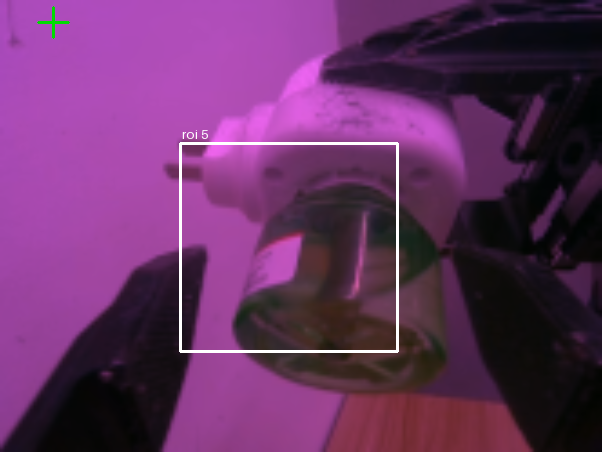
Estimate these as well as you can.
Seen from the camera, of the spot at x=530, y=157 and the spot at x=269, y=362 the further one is the spot at x=530, y=157.
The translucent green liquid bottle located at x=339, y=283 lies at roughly 2.8 inches from the camera.
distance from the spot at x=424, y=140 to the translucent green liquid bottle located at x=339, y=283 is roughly 1.4 inches
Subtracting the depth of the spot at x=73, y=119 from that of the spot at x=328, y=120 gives -4.7 inches.
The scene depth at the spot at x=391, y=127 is 3.1 inches.
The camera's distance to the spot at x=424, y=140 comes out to 3.1 inches.
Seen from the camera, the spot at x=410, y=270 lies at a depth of 3.0 inches.
